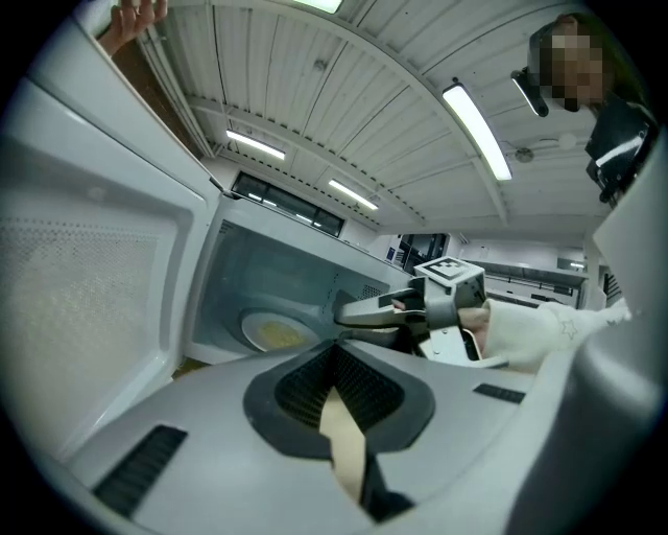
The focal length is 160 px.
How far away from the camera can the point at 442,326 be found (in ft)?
0.41

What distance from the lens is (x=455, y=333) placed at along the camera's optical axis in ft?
0.37

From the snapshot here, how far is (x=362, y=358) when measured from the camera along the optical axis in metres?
0.08

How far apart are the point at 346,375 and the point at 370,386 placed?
23 millimetres

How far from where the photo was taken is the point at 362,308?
0.619ft

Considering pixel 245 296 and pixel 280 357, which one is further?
pixel 245 296

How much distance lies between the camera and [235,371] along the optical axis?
0.199 ft

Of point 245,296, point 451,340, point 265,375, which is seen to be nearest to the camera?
point 265,375

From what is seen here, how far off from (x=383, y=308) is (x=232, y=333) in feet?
0.80

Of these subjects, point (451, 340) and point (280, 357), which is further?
point (451, 340)

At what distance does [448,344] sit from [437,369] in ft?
0.23

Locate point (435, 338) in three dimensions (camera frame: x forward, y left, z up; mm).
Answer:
(121, -92, -66)

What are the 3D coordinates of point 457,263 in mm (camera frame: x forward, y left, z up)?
(176, -162, 2)

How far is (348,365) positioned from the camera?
0.289 feet

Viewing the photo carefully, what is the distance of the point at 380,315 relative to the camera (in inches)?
6.80

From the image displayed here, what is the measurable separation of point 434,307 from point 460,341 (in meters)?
0.04

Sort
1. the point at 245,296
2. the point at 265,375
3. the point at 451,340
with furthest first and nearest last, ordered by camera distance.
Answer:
the point at 245,296
the point at 451,340
the point at 265,375

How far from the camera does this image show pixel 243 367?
0.07 m

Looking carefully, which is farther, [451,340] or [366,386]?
[451,340]

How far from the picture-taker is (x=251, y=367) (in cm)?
6.6

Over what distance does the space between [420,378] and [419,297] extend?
0.432 ft

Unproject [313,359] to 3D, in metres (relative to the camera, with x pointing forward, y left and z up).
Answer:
(0.082, 0.012, -0.055)

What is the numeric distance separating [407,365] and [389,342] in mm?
111
